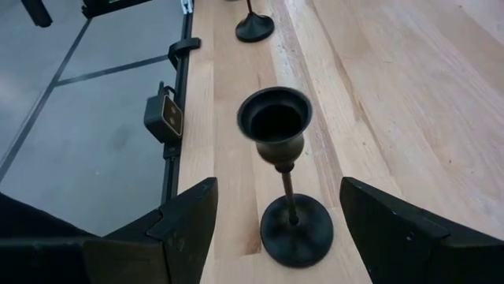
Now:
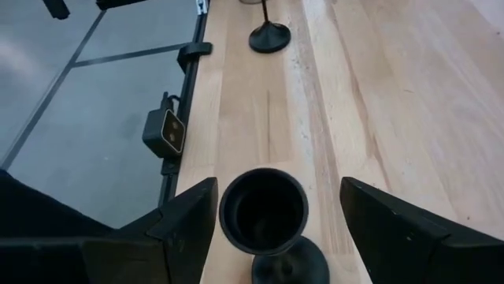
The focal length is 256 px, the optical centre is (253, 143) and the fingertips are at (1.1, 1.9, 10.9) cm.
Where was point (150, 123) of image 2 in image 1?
[150, 108]
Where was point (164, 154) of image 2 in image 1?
[166, 137]
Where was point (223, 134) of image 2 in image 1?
[219, 116]
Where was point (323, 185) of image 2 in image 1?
[318, 150]
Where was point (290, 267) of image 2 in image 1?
[297, 217]
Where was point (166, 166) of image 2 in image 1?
[167, 150]
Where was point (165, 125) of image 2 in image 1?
[165, 108]
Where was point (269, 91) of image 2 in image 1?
[259, 74]
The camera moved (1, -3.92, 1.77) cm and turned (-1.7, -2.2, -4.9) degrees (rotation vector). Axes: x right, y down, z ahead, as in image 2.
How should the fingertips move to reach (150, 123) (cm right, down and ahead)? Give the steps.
Same point in image 1: (150, 108)
Lens distortion: small
Without the rotation = (150, 108) rotated by (1.7, 2.2, 4.9) degrees = (164, 93)
Disparity in y = 93 - 123 = -30 px
Pixels from centre = 93 - 143 = -50 px
Depth = (focal length × move down - pixels from centre × move ahead) / disparity = (256 × (-3.92) - (-50) × 1.77) / (-30) = (-1003.52 - (-88.5)) / (-30) = -915.02 / (-30) = 30.5 cm
Right of the camera = (x - centre x) × depth / focal length = (150 - 253) × 30.5 / 256 = -12.3 cm
Down from the camera = (y - centre y) × depth / focal length = (123 - 143) × 30.5 / 256 = -2.4 cm
From the fingertips = (right, down, depth) - fingertips = (-12.3, -2.4, 30.5) - (1.1, 1.9, 10.9) = (-13.4, -4.3, 19.6) cm
If I closed now, would that point be between the fingertips? no
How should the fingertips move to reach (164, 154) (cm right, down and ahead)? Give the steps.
Same point in image 1: (166, 137)
Lens distortion: small
Without the rotation = (166, 137) rotated by (1.7, 2.2, 4.9) degrees = (178, 123)
Disparity in y = 123 - 154 = -31 px
Pixels from centre = 123 - 143 = -20 px
Depth = (focal length × move down - pixels from centre × move ahead) / disparity = (256 × (-3.92) - (-20) × 1.77) / (-31) = (-1003.52 - (-35.4)) / (-31) = -968.12 / (-31) = 31.2 cm
Right of the camera = (x - centre x) × depth / focal length = (164 - 253) × 31.2 / 256 = -10.8 cm
Down from the camera = (y - centre y) × depth / focal length = (154 - 143) × 31.2 / 256 = 1.3 cm
From the fingertips = (right, down, depth) - fingertips = (-10.8, 1.3, 31.2) - (1.1, 1.9, 10.9) = (-11.9, -0.6, 20.3) cm
If I closed now, would that point be between the fingertips? no
